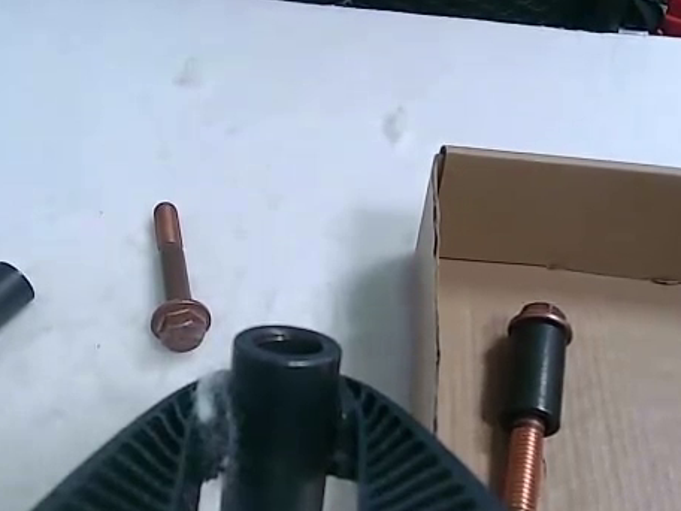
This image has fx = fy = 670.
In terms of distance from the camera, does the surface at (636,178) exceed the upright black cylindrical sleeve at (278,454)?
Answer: yes
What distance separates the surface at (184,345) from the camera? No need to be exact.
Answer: 231 mm
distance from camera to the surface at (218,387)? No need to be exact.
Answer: 121 mm
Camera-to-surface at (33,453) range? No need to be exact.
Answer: 206 mm
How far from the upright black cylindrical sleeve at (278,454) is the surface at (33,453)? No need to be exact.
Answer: 128 mm
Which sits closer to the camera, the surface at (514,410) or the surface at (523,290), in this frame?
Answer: the surface at (514,410)
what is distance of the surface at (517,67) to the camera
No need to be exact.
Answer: 394 mm
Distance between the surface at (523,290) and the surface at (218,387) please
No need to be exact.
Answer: 164 mm
